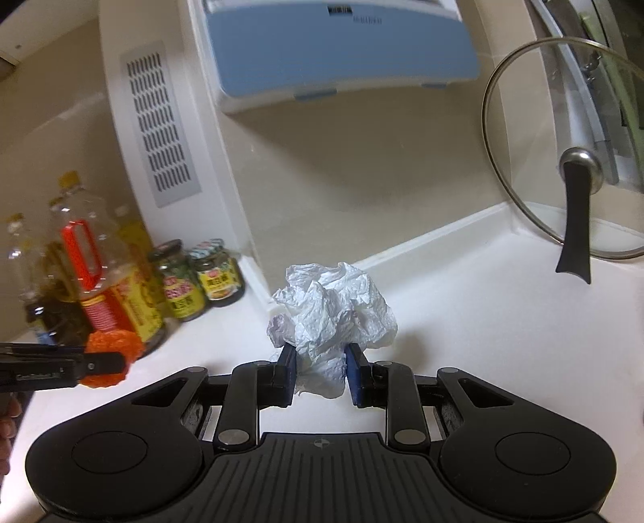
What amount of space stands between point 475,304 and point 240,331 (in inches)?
12.25

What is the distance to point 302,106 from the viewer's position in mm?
282

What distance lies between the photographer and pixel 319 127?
0.980ft

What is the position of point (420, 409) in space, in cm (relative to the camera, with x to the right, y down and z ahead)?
(2.6, 3.3, 6.8)

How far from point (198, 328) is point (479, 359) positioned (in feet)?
1.276

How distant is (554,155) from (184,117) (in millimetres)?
624

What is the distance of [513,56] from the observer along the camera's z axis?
235mm

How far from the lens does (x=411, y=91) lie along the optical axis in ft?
1.066

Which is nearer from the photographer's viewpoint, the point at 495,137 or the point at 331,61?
the point at 331,61

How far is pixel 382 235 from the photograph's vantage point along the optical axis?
1.229 feet

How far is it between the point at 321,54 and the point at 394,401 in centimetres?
25.6

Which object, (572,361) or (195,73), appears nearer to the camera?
(572,361)

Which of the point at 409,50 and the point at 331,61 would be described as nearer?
the point at 331,61

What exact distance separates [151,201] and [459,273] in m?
0.505

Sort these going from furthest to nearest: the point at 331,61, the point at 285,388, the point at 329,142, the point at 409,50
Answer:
the point at 329,142
the point at 409,50
the point at 331,61
the point at 285,388

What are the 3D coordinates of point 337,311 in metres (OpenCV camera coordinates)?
(0.009, 0.016, 0.149)

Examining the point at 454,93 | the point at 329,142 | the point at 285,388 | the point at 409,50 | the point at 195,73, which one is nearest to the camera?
the point at 285,388

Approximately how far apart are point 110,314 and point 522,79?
741 millimetres

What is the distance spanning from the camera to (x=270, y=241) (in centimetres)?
32.0

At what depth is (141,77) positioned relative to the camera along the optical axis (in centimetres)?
36.4

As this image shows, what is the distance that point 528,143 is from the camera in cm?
38.9

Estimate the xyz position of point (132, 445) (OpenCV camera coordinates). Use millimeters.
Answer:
(-39, 35, 47)

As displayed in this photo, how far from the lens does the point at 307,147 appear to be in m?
0.301
